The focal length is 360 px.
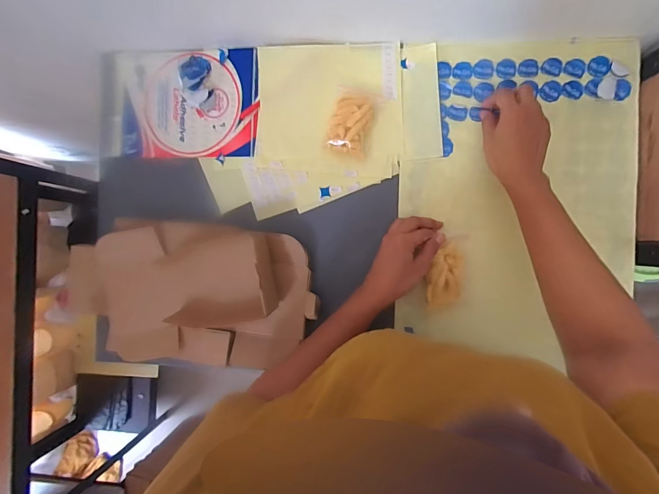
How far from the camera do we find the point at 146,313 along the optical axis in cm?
51.3

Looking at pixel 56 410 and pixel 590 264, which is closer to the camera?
pixel 590 264

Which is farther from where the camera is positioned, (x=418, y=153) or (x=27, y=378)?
(x=27, y=378)

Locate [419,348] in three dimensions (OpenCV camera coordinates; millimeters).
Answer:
(81, 91, 323)

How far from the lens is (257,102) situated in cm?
53.7

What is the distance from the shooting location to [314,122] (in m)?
0.525

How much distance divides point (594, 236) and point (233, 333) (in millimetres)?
515

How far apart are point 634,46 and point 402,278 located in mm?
440

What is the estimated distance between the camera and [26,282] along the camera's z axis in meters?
0.768

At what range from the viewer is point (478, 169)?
50.7 cm

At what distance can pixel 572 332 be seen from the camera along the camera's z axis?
15.29 inches

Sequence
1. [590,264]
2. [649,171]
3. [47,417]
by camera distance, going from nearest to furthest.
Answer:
1. [590,264]
2. [649,171]
3. [47,417]

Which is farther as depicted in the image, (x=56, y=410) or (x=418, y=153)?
(x=56, y=410)

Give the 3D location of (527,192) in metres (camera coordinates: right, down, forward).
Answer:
(0.234, -0.065, 0.427)

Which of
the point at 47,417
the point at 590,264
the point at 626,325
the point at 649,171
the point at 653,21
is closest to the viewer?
the point at 626,325

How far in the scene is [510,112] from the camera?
0.443 meters

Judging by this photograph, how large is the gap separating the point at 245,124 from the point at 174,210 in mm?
309

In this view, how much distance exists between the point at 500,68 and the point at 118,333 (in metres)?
0.650

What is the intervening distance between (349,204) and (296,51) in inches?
9.25

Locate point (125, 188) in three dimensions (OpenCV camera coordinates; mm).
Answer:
(-346, -100, 612)

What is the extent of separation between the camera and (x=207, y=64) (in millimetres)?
533

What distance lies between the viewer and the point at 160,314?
0.515 meters

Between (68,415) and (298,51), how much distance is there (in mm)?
1349
